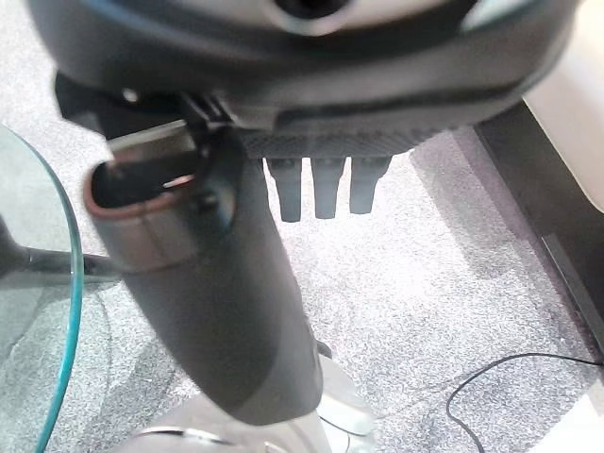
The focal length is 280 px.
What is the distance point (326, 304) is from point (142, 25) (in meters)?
0.544

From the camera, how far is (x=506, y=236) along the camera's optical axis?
58.4 cm

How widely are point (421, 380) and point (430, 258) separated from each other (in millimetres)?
231

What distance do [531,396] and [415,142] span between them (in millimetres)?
672

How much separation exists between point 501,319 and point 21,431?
2.990 feet

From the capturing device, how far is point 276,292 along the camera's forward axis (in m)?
0.072

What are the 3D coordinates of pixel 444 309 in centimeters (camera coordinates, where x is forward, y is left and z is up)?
(55.4, -27.2, -14.0)

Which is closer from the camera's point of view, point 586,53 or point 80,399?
point 586,53

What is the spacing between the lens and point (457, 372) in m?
0.528

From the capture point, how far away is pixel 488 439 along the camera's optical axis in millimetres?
504

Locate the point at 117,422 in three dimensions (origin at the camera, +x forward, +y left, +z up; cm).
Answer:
(50.1, 33.2, -32.9)

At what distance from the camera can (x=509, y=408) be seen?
0.514 meters

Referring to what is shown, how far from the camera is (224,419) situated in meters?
0.155

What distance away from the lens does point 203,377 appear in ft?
0.253

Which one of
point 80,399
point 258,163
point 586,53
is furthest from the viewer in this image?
point 80,399

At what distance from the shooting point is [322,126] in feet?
0.198

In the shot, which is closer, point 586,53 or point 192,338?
point 192,338

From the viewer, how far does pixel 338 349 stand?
1.766ft

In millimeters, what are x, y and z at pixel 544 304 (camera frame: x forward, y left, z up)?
(555, -468, -131)

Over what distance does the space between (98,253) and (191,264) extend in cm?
65.1

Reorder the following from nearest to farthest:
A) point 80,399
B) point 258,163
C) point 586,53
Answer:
1. point 258,163
2. point 586,53
3. point 80,399

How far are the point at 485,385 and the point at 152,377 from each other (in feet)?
2.001

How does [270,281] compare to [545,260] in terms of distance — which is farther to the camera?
[545,260]
